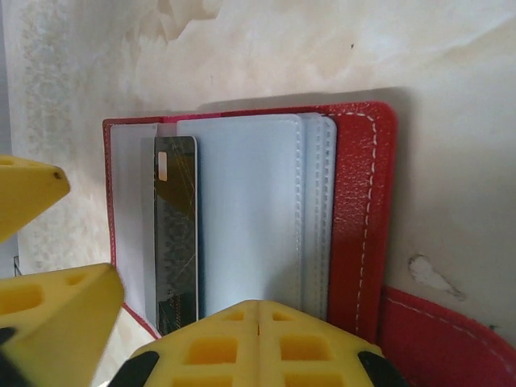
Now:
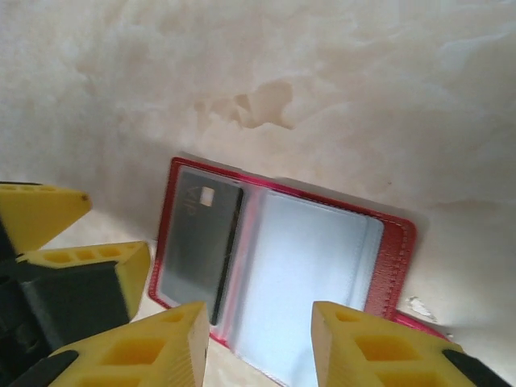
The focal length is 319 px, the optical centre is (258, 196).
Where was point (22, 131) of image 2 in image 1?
[27, 126]
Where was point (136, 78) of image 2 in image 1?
[83, 29]
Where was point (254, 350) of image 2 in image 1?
hidden
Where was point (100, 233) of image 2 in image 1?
[78, 217]
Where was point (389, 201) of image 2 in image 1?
[354, 81]
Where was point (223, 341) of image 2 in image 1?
hidden
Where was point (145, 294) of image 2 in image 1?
hidden
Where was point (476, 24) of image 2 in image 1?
out of view
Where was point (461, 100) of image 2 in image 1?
out of view
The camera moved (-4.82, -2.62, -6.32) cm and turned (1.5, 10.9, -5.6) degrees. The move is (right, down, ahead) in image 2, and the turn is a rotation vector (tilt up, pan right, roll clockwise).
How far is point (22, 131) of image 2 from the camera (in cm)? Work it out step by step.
Same point in image 1: (27, 126)
Lens distortion: small
Corrected for the turn = (27, 126) rotated by (-1.5, -10.9, 5.6) degrees = (-70, 94)
Shift in x = -70 - 22 = -92 px
Pixels from centre = -70 - 258 = -328 px
Depth = (focal length × move right - pixels from centre × move ahead) / shift = (319 × (-4.82) - (-328) × (-6.32)) / (-92) = (-1537.58 - 2072.96) / (-92) = -3610.54 / (-92) = 39.2 cm
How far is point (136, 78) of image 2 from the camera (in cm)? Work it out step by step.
Same point in image 1: (83, 29)
Lens distortion: small
Corrected for the turn = (83, 29) rotated by (-1.5, -10.9, 5.6) degrees = (17, -3)
Shift in x = 17 - 136 = -119 px
Pixels from centre = 17 - 258 = -241 px
Depth = (focal length × move right - pixels from centre × move ahead) / shift = (319 × (-4.82) - (-241) × (-6.32)) / (-119) = (-1537.58 - 1523.12) / (-119) = -3060.7 / (-119) = 25.7 cm
